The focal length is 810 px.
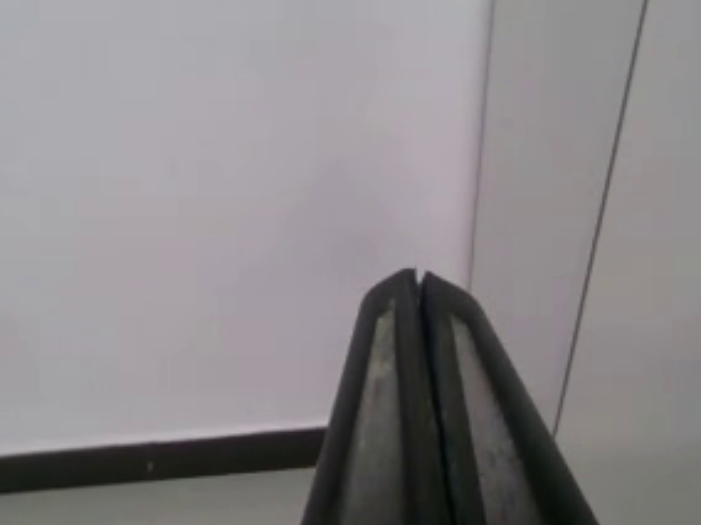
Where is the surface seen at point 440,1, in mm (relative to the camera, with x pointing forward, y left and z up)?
(677, -72, 209)

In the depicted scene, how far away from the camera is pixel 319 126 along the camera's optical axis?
0.732 metres

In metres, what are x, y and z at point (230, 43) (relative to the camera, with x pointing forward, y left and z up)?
(0.681, 0.097, 0.177)

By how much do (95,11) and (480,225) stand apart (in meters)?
0.361

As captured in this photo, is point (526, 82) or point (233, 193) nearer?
point (526, 82)

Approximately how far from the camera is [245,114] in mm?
719

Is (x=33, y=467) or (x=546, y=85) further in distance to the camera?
(x=33, y=467)

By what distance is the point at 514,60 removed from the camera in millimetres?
605

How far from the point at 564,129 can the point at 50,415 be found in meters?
0.666

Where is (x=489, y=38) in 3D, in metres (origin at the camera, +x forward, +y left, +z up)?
(0.698, -0.116, 0.185)

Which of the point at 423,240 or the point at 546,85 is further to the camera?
the point at 423,240

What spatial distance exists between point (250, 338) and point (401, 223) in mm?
209

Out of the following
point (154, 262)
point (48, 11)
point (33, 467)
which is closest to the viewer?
point (48, 11)

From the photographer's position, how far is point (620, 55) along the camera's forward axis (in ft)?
1.409

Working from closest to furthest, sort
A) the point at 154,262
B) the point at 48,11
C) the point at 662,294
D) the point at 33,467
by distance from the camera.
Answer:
the point at 662,294 < the point at 48,11 < the point at 154,262 < the point at 33,467

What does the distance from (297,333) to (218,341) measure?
0.278ft

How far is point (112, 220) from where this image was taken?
76.7 cm

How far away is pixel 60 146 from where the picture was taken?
2.358 feet

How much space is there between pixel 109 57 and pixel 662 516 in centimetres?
61.0

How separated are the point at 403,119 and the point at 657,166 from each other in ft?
1.015

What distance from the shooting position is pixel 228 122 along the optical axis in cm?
72.0

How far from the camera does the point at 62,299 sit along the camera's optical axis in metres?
0.817

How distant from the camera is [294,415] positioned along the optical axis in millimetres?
952
